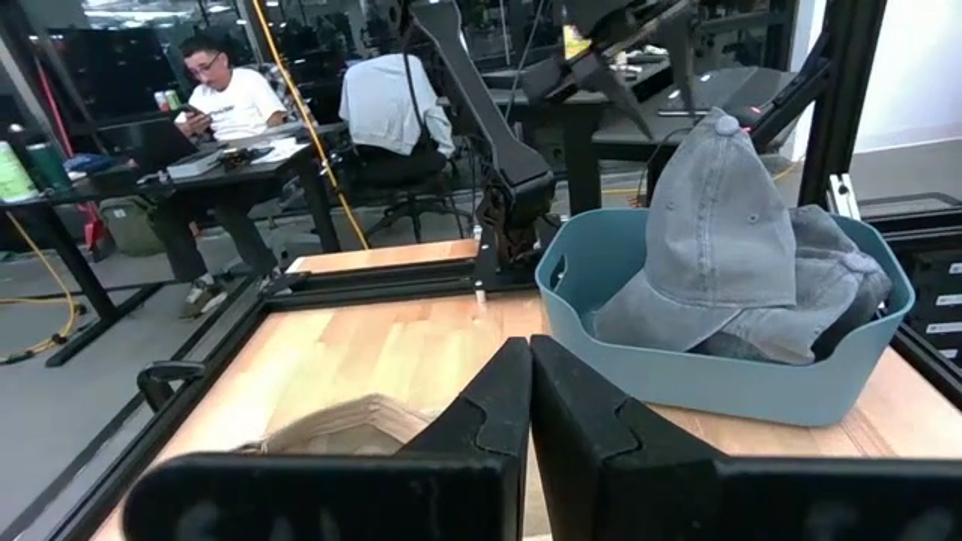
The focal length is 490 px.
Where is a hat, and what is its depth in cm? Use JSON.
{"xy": [716, 272], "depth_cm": 36.3}
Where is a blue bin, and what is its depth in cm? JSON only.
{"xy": [792, 395], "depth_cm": 36.9}
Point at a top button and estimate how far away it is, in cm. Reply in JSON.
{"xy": [726, 125], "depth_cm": 37.9}
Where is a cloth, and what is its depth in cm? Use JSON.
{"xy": [379, 114], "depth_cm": 281.8}
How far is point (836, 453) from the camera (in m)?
0.371
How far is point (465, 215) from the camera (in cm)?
291.8
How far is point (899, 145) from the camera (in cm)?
263.1
